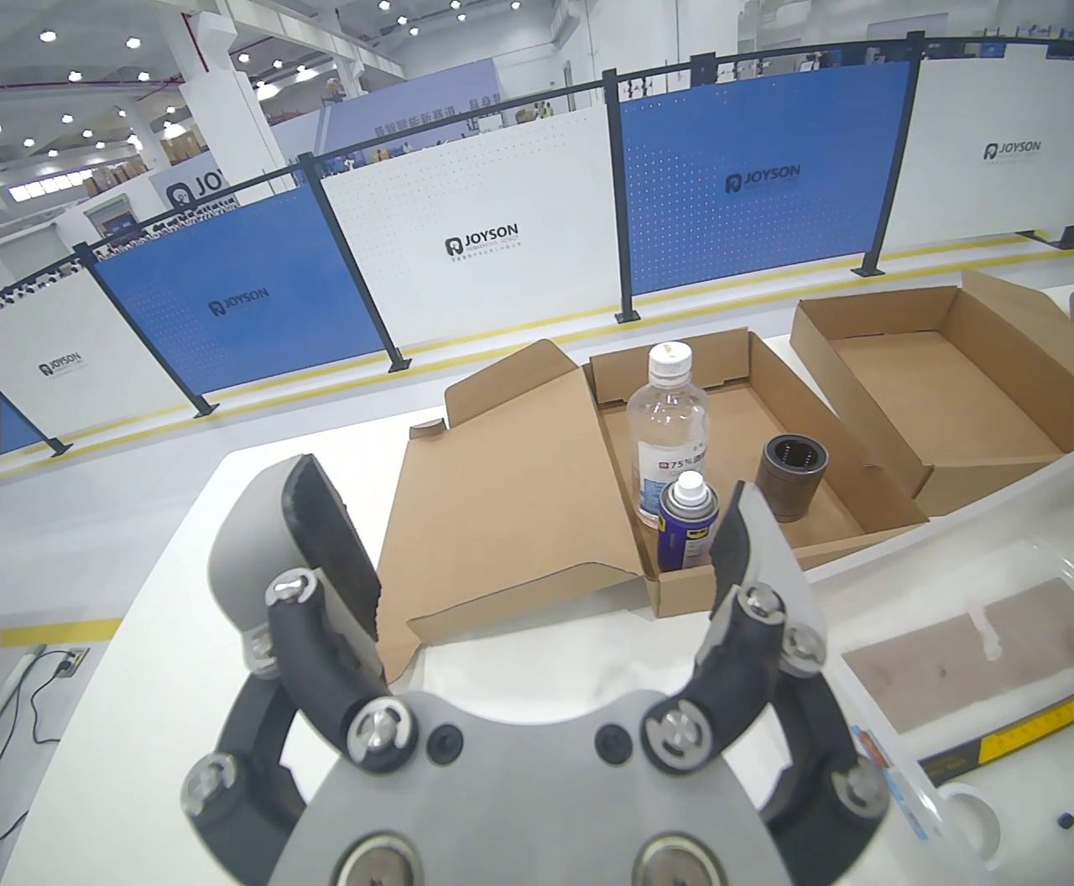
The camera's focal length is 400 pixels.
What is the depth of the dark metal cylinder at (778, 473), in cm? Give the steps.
Real size ≈ 5.0 cm
Endpoints: (759, 465), (816, 488)
Size in pixels = √((816 − 759)² + (488 − 465)²) = 61 px
Distance = focal length × real size / size in pixels = 400 × 5.0 / 61 = 32.8 cm
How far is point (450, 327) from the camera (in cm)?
246.8
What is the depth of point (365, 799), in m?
0.054
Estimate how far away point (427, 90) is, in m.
1.977
